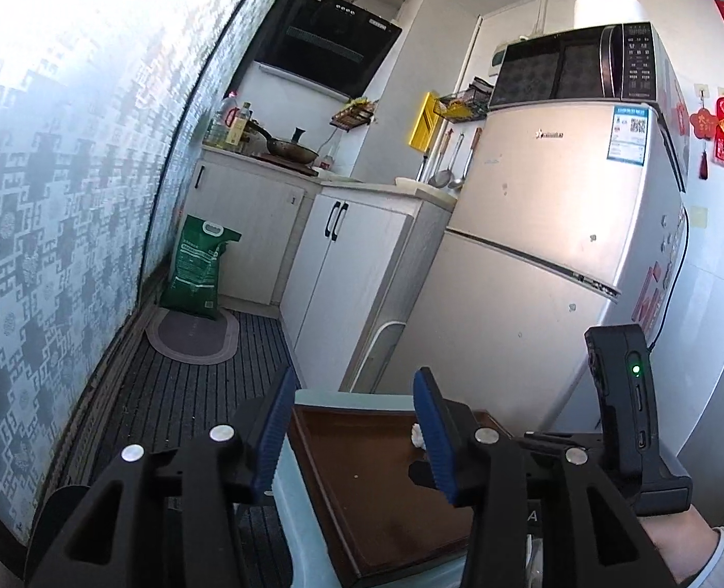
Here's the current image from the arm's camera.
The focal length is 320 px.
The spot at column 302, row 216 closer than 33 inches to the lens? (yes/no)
No.
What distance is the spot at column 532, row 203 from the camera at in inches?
Approximately 17.9 inches.
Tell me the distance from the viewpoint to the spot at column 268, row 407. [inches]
Approximately 3.8 inches.
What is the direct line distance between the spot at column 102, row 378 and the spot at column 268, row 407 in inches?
Approximately 30.1 inches.
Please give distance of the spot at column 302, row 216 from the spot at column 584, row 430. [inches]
Approximately 53.4 inches.
